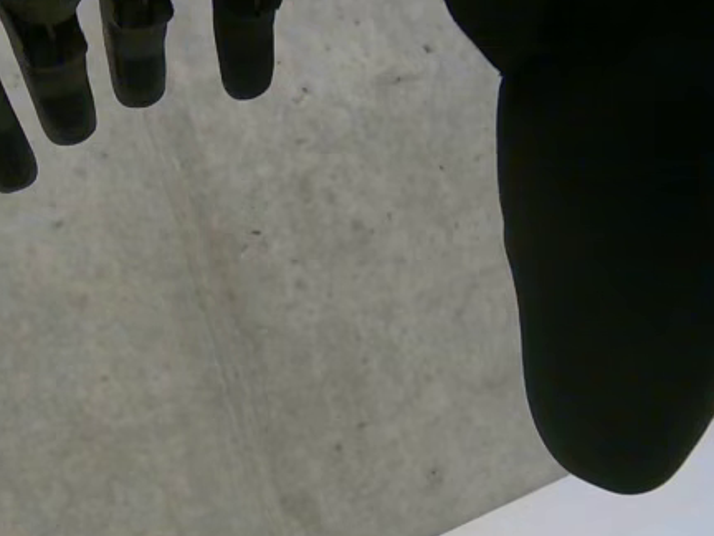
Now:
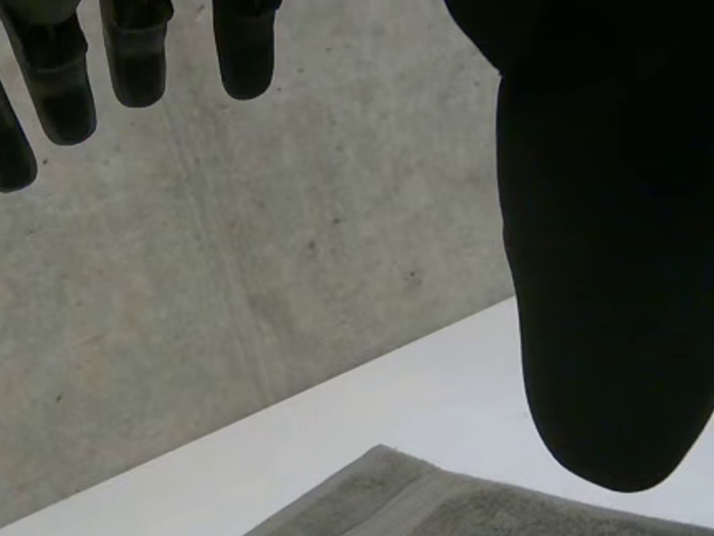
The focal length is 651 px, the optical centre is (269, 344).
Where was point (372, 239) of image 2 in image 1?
[395, 440]
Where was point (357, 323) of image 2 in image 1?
[382, 519]
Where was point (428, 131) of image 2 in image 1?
[446, 343]
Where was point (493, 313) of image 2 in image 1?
[512, 508]
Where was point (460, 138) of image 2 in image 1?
[475, 348]
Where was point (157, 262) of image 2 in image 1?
[197, 465]
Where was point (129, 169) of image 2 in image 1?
[176, 383]
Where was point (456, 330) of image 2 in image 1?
[477, 527]
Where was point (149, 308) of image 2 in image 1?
[188, 507]
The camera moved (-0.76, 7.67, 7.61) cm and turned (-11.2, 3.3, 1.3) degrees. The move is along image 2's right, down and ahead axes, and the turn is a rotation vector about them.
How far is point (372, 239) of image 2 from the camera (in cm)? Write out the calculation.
In image 1: (395, 440)
Lens distortion: small
Corrected for the turn = (395, 440) rotated by (11.2, -3.3, -1.3) degrees = (356, 309)
Parallax in y = 309 - 239 = 70 px
Pixels from centre = 309 - 344 = -35 px
Depth = (focal length * move down - pixels from centre * move ahead) / parallax = (651 * 7.67 - (-35) * 7.61) / 70 = (4993.17 - (-266.35)) / 70 = 5259.52 / 70 = 75.1 cm
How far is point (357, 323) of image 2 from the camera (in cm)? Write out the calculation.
In image 1: (382, 519)
Lens distortion: small
Corrected for the turn = (382, 519) rotated by (11.2, -3.3, -1.3) degrees = (343, 385)
Parallax in y = 385 - 323 = 62 px
Pixels from centre = 385 - 344 = 41 px
Depth = (focal length * move down - pixels from centre * move ahead) / parallax = (651 * 7.67 - 41 * 7.61) / 62 = (4993.17 - 312.01) / 62 = 4681.16 / 62 = 75.5 cm
